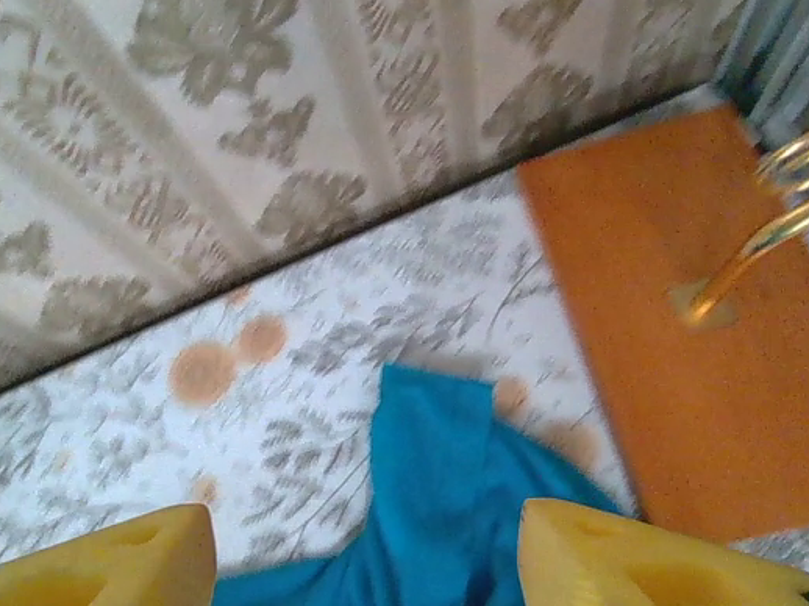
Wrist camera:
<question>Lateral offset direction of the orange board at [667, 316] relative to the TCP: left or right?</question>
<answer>right</answer>
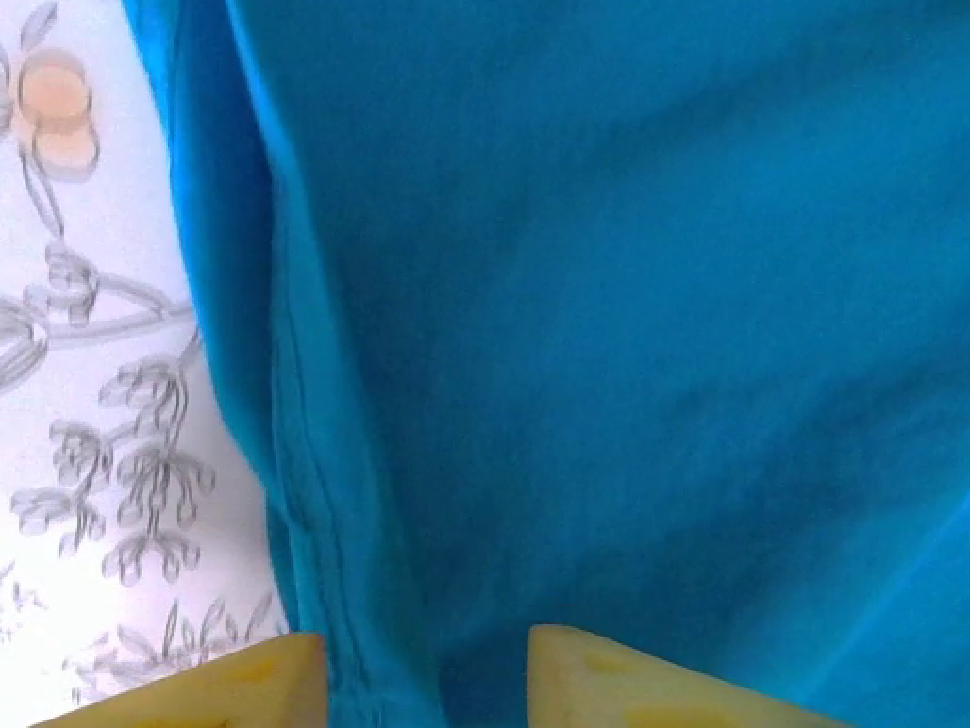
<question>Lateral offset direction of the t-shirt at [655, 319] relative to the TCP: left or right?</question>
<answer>right</answer>
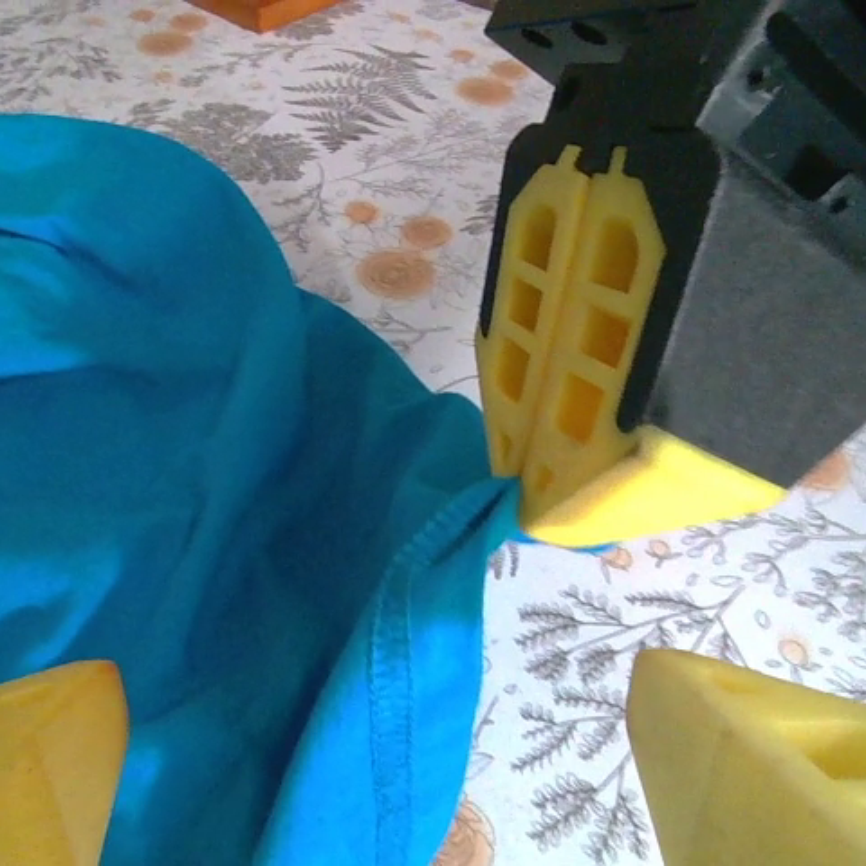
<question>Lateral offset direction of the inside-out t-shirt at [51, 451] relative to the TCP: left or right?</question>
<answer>left</answer>
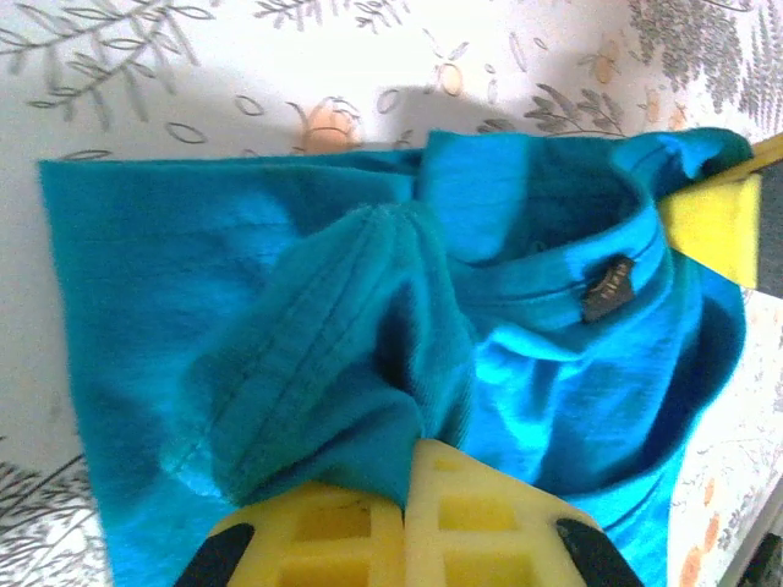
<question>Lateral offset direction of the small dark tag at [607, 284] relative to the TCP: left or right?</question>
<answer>right</answer>
